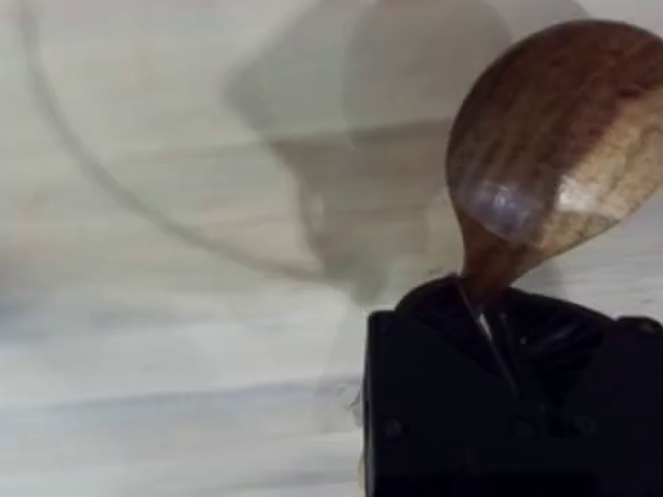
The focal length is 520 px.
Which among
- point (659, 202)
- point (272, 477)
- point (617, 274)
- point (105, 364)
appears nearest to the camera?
point (659, 202)

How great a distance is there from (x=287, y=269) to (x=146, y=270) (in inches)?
2.81

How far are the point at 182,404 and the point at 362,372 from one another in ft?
0.361

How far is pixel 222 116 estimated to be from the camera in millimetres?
226

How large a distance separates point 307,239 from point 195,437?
0.160 m

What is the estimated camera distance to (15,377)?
308mm

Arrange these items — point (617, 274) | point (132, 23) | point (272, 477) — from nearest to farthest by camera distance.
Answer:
1. point (132, 23)
2. point (617, 274)
3. point (272, 477)

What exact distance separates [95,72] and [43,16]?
0.026m

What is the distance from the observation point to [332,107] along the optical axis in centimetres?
22.2

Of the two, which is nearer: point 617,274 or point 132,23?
point 132,23

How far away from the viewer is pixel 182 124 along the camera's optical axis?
0.228 meters

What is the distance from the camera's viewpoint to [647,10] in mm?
196

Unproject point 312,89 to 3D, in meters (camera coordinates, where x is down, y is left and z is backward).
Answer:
(-0.066, 0.008, -0.218)

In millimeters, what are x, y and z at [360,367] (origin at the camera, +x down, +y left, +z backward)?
(68, -17, -294)

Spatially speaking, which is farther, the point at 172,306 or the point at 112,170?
the point at 172,306

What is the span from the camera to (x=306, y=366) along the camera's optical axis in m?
0.295

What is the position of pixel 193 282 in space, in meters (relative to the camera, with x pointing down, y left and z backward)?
(0.017, 0.070, -0.270)

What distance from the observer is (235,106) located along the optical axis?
0.223 meters

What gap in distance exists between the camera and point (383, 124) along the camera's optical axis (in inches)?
8.82

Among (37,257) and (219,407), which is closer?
(37,257)

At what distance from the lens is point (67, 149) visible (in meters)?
0.236

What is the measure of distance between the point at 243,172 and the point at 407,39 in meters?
0.091
